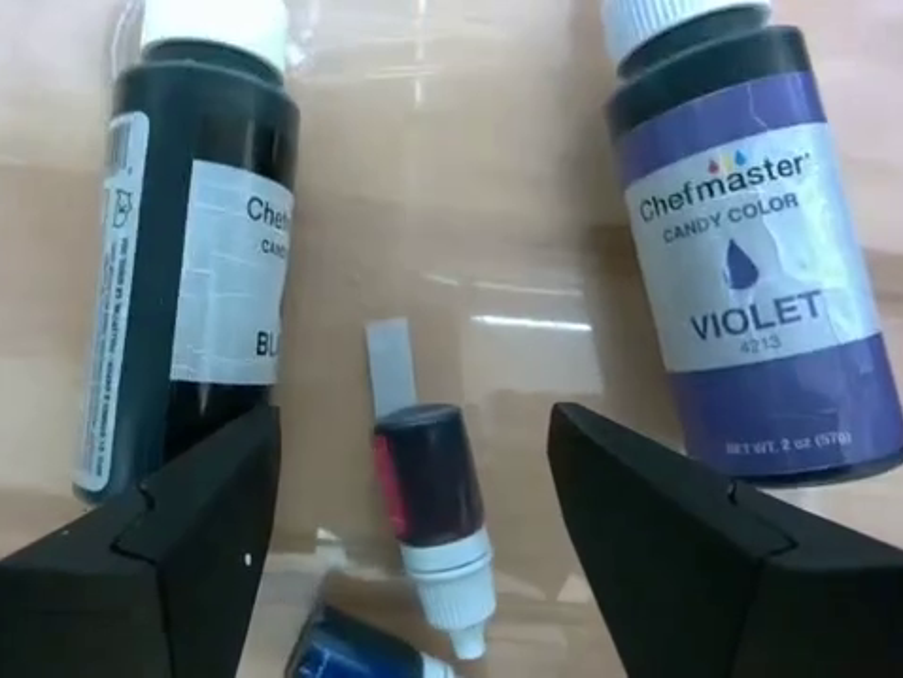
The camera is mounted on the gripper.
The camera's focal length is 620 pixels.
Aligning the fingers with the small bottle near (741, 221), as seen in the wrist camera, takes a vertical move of 0.036 meters up.
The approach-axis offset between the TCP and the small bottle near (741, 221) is 0.012 meters.
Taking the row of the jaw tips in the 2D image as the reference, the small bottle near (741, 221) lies above it.
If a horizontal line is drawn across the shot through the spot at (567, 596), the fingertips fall above it.
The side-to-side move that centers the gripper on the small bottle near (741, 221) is 0.055 meters to the right.
